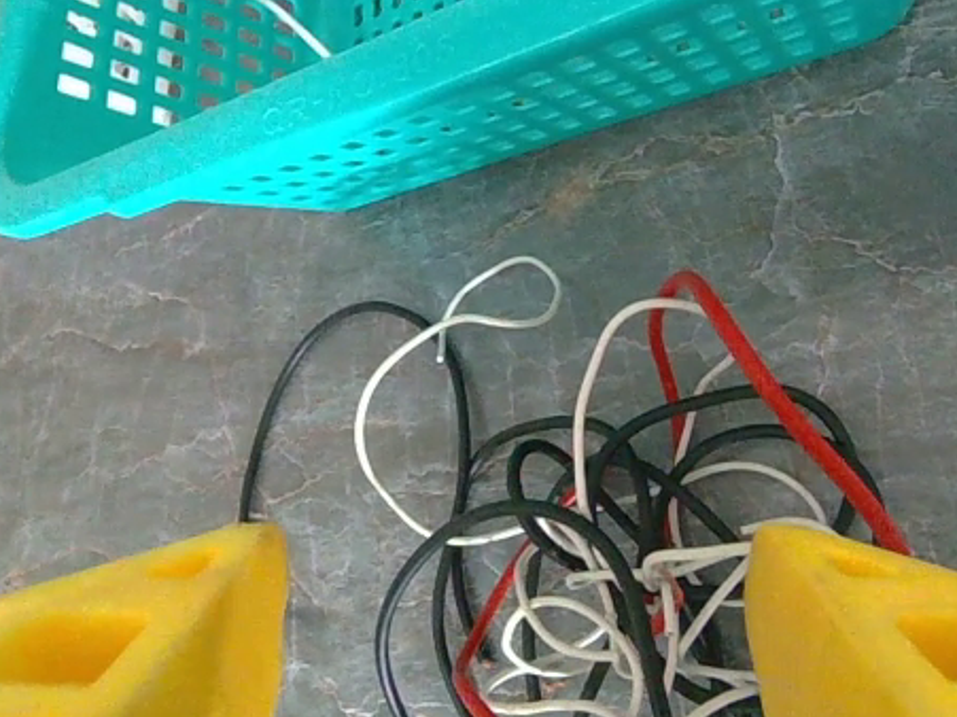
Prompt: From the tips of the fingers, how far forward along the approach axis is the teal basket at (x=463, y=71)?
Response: Roughly 6.9 cm ahead of the tips.

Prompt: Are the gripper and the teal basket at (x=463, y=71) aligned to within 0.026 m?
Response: No.

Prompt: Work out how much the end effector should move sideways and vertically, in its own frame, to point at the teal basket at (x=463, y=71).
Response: Go 0.9 cm left and 3.9 cm up.

